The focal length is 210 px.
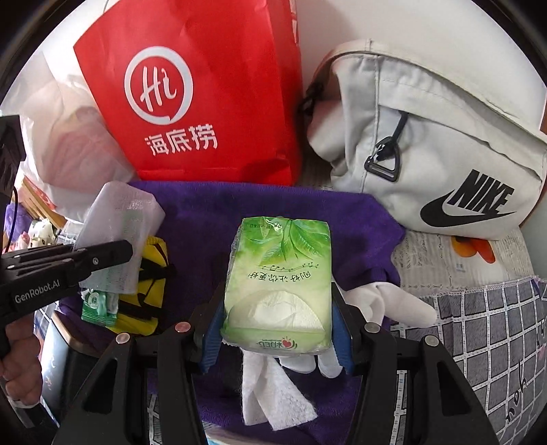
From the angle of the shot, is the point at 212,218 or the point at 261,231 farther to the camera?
the point at 212,218

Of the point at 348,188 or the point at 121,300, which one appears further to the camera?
the point at 348,188

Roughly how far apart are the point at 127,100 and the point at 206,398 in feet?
0.95

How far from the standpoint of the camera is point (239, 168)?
0.21 metres

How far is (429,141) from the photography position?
5.09 inches

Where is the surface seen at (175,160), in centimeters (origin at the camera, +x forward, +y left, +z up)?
(21.1, 11.7, 8.3)

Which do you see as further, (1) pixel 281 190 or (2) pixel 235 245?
(1) pixel 281 190

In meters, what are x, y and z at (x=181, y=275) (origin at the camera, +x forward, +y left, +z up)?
(0.194, 0.097, -0.043)

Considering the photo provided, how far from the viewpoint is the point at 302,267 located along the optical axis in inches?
4.26

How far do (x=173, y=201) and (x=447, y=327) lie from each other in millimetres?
331

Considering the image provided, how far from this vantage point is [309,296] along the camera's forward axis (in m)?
0.10

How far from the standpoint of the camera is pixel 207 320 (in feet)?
0.27

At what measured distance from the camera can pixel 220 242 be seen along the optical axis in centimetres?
21.2

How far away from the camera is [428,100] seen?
110 mm

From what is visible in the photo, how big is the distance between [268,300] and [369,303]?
0.208ft

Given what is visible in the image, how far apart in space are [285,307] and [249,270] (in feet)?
0.09

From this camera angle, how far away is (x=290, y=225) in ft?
0.41
